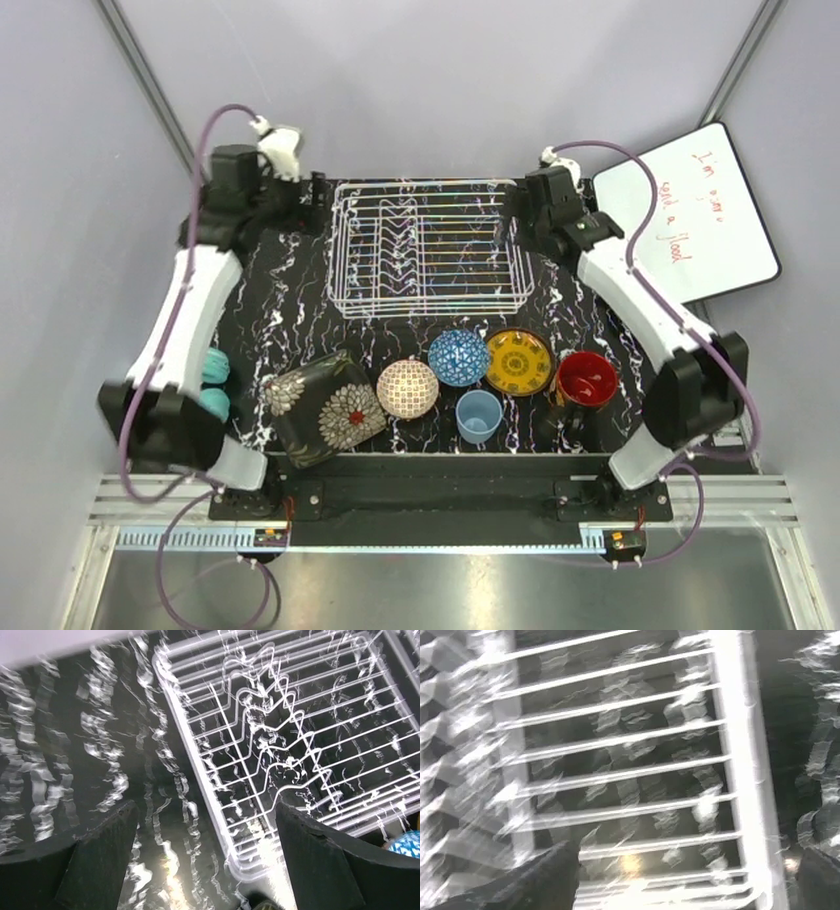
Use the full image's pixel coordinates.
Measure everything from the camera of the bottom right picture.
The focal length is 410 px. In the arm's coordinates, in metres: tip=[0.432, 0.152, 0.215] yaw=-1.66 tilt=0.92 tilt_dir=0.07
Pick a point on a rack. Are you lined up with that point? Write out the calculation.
Rack: pixel (612, 754)
Going straight down, the gripper lands at: (739, 831)
Gap right in the picture ≈ -0.113 m
Gap up in the picture ≈ 0.070 m
Picture right, in the arm's axes = (cos(yaw), sin(yaw)) = (cos(-1.66), sin(-1.66)) = (-0.089, -0.996)
Picture up, in the arm's axes = (-sin(yaw), cos(yaw)) = (0.996, -0.089)
Move = gap right × picture right + gap up × picture up = -0.113 × (-0.089, -0.996) + 0.070 × (0.996, -0.089) = (0.080, 0.106) m
Goal = tip + move = (0.432, 0.152) + (0.080, 0.106) = (0.512, 0.258) m
Length of the move = √(0.080² + 0.106²) = 0.133 m
Lined up (within 0.02 m)? 0.133 ≥ 0.02, so no
